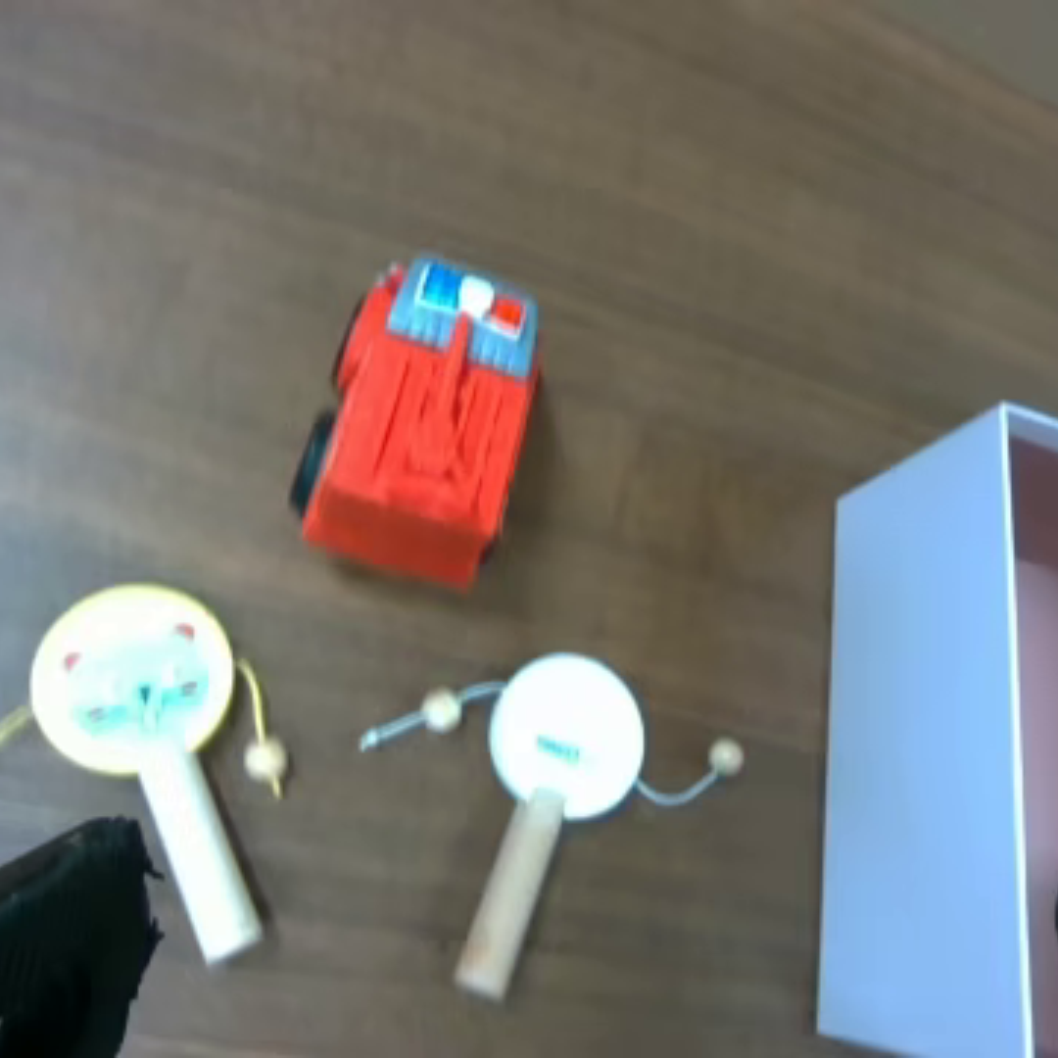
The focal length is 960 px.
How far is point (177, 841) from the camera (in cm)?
24.5
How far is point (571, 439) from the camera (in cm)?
34.3
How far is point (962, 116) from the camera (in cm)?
49.4
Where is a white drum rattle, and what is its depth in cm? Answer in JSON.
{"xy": [559, 733], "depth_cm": 29.6}
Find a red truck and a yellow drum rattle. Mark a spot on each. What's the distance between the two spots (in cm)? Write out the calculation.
Red truck: at (427, 421), depth ≈ 24.6 cm
Yellow drum rattle: at (136, 692), depth ≈ 25.6 cm
Gap in the image plane ≈ 10.8 cm
Depth gap = 25.6 − 24.6 = 1.0 cm
Total distance = √(gap in the image plane² + depth gap²) = √(10.8² + 1.0²) = 10.8 cm
